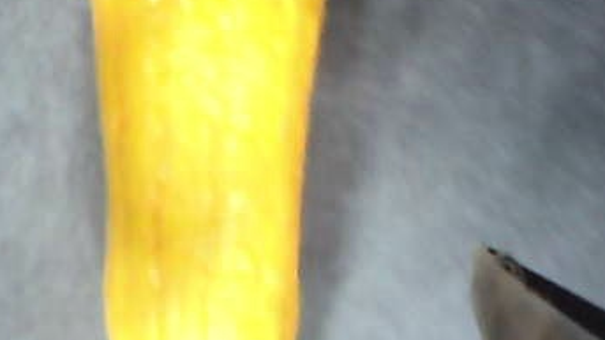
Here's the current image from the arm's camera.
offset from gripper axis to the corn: 0.3 centimeters left, 2.2 centimeters up
